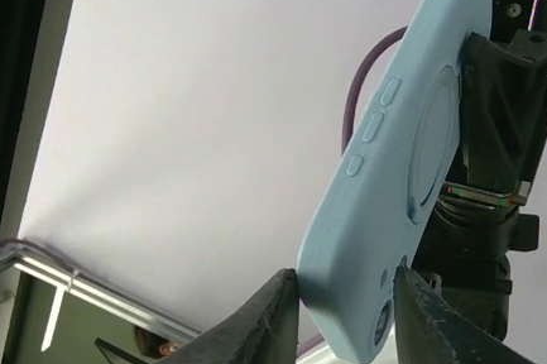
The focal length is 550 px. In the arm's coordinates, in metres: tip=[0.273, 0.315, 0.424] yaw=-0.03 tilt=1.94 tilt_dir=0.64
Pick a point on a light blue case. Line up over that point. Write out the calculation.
Light blue case: pixel (368, 226)
Spot straight below the gripper: (352, 281)
Offset right in the picture ≈ 0.016 m
Offset up in the picture ≈ -0.002 m
Picture right, in the arm's axes = (cos(yaw), sin(yaw)) = (cos(-0.03), sin(-0.03)) = (1.000, -0.030)
Picture up, in the arm's axes = (-sin(yaw), cos(yaw)) = (0.030, 1.000)
Move = offset right × picture right + offset up × picture up = 0.016 × (1.000, -0.030) + (-0.002) × (0.030, 1.000) = (0.016, -0.002) m
Goal = tip + move = (0.273, 0.315) + (0.016, -0.002) = (0.289, 0.313) m
Length of the move = √(0.016² + (-0.002)²) = 0.016 m
Lined up before the move (within 0.02 m)? 0.016 < 0.02, so yes
